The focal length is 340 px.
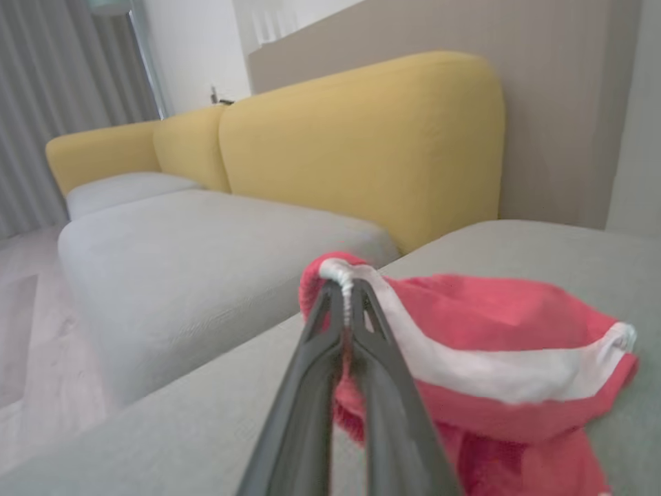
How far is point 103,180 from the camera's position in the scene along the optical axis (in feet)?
7.03

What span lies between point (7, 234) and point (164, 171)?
4.929 ft

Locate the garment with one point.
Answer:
(509, 359)

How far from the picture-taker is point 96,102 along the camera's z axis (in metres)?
2.88

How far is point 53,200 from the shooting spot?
9.275ft

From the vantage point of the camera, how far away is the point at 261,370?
0.31 meters

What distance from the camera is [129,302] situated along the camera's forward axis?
554 mm

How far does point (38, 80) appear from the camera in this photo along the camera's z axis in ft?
8.61

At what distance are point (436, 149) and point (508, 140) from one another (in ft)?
0.97

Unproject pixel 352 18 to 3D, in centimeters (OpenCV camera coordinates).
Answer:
(7.1, -74.9, 111.7)

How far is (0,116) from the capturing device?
2.53 m

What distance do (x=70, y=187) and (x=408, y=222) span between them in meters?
2.47

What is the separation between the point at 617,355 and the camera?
226 mm

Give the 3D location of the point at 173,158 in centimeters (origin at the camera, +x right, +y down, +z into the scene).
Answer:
(-94.4, -53.8, 208.5)

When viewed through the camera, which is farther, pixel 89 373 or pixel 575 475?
pixel 89 373

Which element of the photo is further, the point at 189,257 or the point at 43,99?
the point at 43,99

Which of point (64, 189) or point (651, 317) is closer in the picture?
point (651, 317)

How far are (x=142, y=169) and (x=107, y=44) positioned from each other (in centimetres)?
133.1
